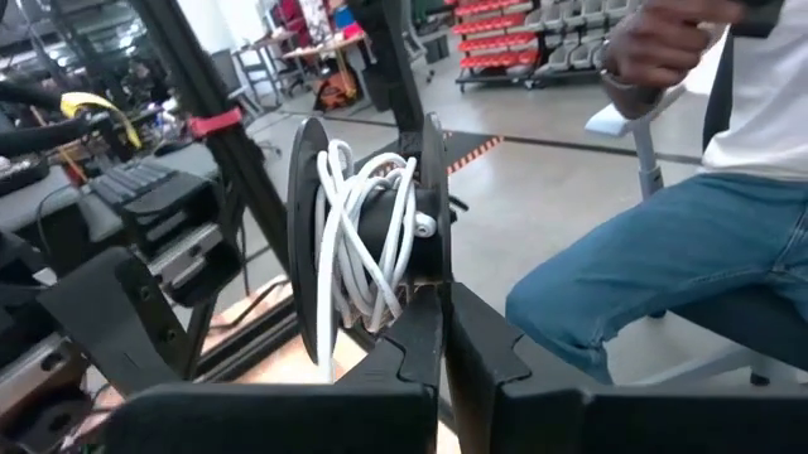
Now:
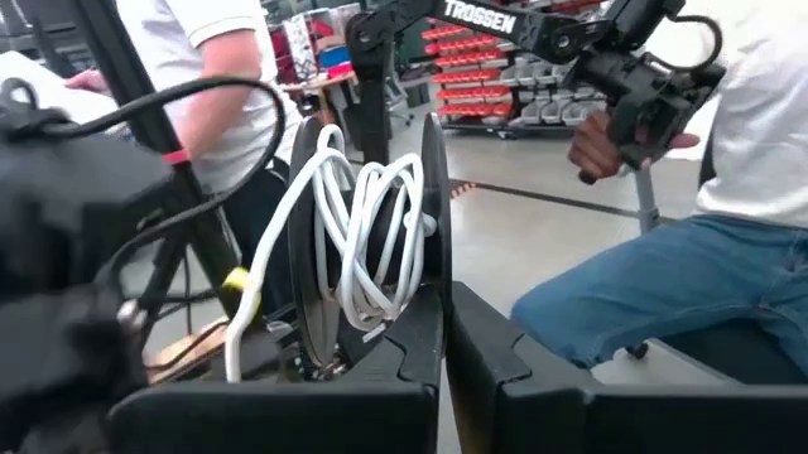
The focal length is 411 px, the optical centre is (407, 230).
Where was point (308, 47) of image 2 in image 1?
[321, 7]
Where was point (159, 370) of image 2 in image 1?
[224, 329]
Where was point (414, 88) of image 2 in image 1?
[433, 43]
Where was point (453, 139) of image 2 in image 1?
[477, 93]
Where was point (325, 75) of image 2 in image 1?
[340, 35]
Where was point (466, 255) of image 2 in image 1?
[495, 210]
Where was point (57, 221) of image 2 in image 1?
moved
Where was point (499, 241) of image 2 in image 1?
[531, 194]
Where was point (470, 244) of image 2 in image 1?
[501, 198]
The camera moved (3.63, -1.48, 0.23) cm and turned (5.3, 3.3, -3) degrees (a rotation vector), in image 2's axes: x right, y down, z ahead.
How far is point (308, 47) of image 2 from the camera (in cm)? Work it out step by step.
Same point in image 1: (321, 7)
Lens distortion: small
With the camera's turn undone = (321, 7) rotated by (-5.3, -3.3, 3) degrees = (311, 47)
Shift in x = 311 − 308 = 3 px, too small to triangulate
Estimated depth ≈ 488.7 cm
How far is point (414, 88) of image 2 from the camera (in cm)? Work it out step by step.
Same point in image 1: (433, 43)
Lens distortion: small
With the camera's turn undone = (433, 43) rotated by (-5.3, -3.3, 3) degrees = (417, 88)
Shift in x = 417 − 414 = 3 px, too small to triangulate
Estimated depth ≈ 503.9 cm
